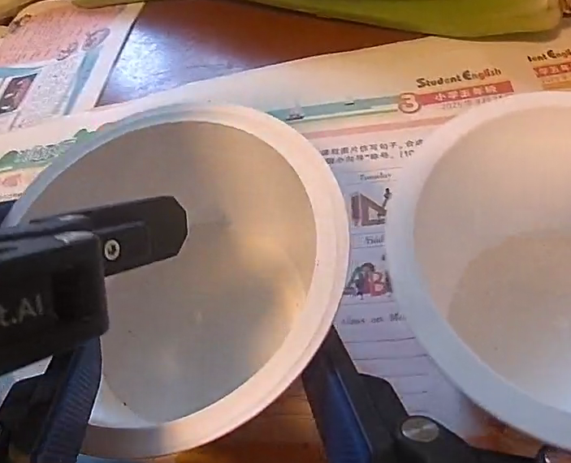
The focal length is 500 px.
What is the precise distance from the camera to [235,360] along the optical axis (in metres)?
0.14

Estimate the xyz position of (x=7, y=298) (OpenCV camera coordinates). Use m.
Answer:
(-0.040, 0.010, 0.064)

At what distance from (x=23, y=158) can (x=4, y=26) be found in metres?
0.28

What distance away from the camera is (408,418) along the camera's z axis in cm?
8.3

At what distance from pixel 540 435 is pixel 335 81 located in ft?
0.64

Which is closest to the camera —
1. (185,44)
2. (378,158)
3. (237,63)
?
(378,158)

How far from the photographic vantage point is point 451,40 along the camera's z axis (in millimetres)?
238

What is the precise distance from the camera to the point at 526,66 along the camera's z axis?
214mm

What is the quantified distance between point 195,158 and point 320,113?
95mm

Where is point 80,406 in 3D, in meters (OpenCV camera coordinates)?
(-0.041, 0.037, 0.092)

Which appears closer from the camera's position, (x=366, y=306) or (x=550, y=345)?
(x=550, y=345)

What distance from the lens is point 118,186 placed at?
0.506 ft

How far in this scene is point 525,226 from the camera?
0.16 meters

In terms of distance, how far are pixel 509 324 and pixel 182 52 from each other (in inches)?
9.75

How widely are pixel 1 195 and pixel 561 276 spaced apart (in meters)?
0.29

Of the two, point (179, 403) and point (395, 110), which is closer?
point (179, 403)

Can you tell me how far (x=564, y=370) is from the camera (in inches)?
5.31

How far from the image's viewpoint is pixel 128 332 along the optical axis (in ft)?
0.50

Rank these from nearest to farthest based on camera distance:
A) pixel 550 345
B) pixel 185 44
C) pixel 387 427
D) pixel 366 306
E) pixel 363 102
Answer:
pixel 387 427, pixel 550 345, pixel 366 306, pixel 363 102, pixel 185 44

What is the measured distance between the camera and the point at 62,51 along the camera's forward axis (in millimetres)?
356

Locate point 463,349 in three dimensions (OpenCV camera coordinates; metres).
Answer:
(0.040, 0.026, 0.103)

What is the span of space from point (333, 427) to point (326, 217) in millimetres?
50

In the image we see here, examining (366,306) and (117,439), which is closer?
(117,439)
